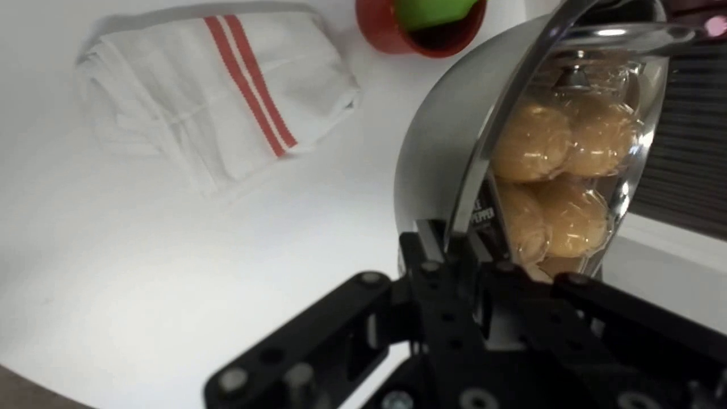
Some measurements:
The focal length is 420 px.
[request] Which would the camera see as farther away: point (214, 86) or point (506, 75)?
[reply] point (214, 86)
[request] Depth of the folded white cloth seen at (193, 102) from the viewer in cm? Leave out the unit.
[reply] 32.4
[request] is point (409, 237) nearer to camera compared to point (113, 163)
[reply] yes
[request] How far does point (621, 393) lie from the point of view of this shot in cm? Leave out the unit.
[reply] 7.4
